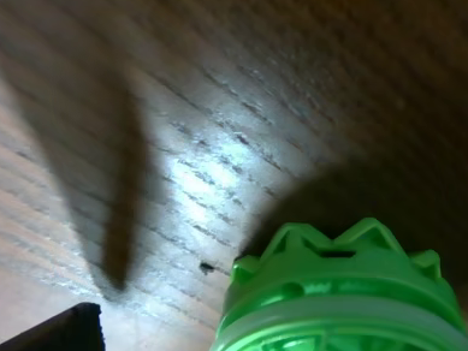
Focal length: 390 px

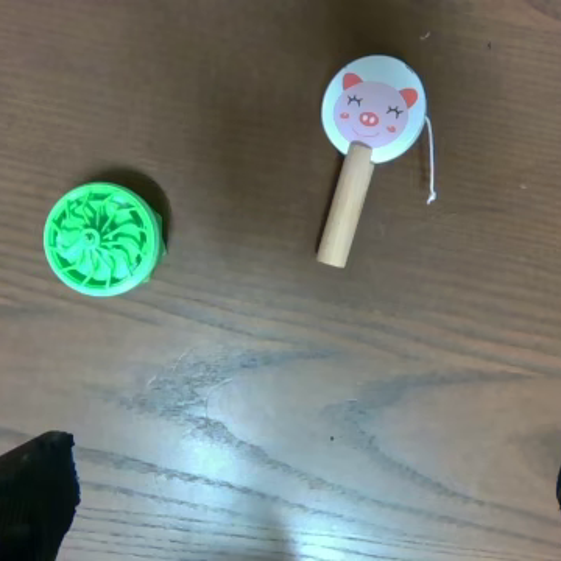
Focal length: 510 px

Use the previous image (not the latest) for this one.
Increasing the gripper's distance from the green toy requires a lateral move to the left.
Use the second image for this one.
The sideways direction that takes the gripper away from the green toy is right.
